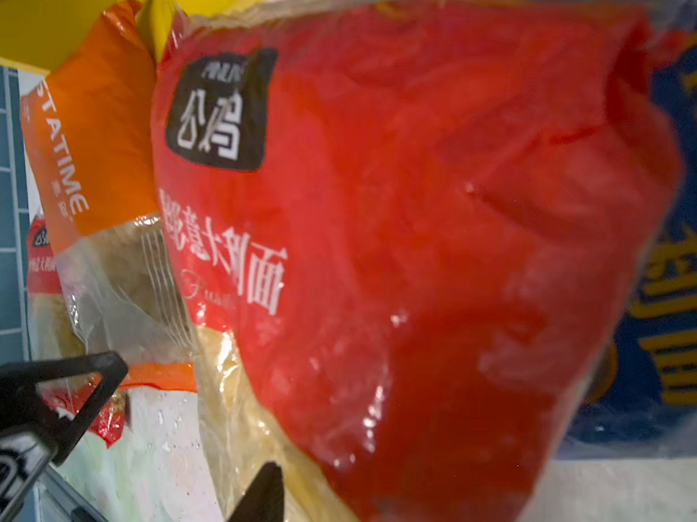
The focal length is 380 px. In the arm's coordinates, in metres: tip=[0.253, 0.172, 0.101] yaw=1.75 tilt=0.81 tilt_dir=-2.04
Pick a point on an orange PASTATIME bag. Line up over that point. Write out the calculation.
Orange PASTATIME bag: at (87, 107)
Going straight down, the gripper lands at: (479, 387)
Gap right in the picture ≈ -0.252 m
Gap up in the picture ≈ 0.151 m
Picture right, in the arm's axes = (cos(yaw), sin(yaw)) = (cos(1.75), sin(1.75)) = (-0.178, 0.984)
Picture up, in the arm's axes = (-sin(yaw), cos(yaw)) = (-0.984, -0.178)
Move = gap right · picture right + gap up · picture up = -0.252 · (-0.178, 0.984) + 0.151 · (-0.984, -0.178) = (-0.104, -0.275) m
Target = tip + move = (0.253, 0.172) + (-0.104, -0.275) = (0.149, -0.103) m
Distance to move = √((-0.104)² + (-0.275)²) = 0.294 m
Lined up before moving (within 0.02 m)? 0.294 ≥ 0.02, so no
